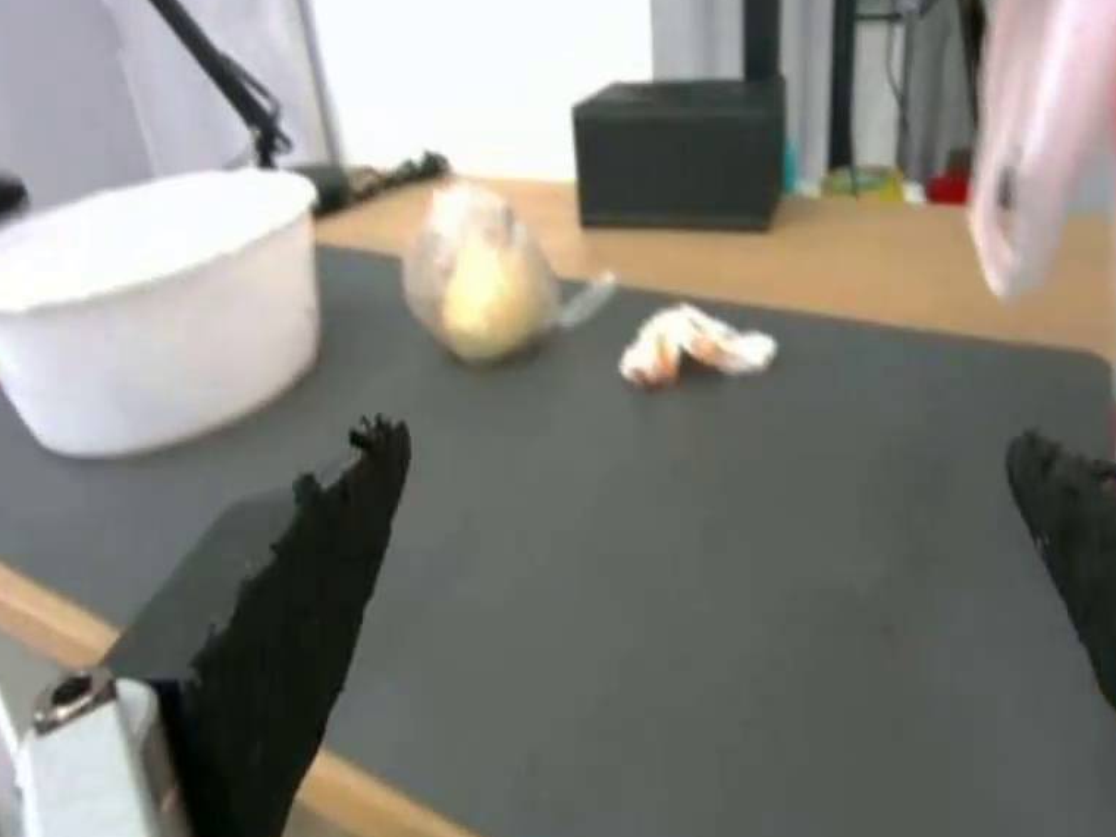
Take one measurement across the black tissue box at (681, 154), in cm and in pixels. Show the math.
Real size ≈ 20.6 cm
Endpoints: (576, 154), (783, 154)
Apparent size = 783 - 576 = 207 px
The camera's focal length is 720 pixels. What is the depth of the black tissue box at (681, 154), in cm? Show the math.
Depth = focal length · real size / apparent size = 720 · 20.6 / 207 = 71.7 cm
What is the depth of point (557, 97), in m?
0.900
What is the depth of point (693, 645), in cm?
31.6
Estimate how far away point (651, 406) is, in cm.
46.3
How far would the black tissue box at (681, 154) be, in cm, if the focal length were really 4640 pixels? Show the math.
Depth = focal length · real size / apparent size = 4640 · 20.6 / 207 = 461.8 cm
